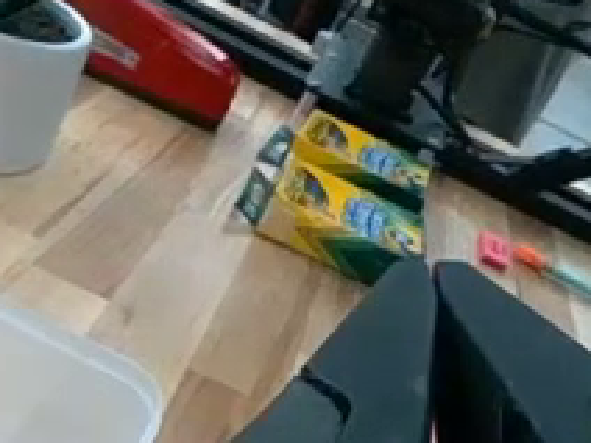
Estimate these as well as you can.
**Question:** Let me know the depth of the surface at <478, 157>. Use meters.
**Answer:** 0.751 m

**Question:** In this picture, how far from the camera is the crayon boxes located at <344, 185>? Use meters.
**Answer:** 0.583 m

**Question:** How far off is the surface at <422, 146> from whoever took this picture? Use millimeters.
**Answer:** 735 mm

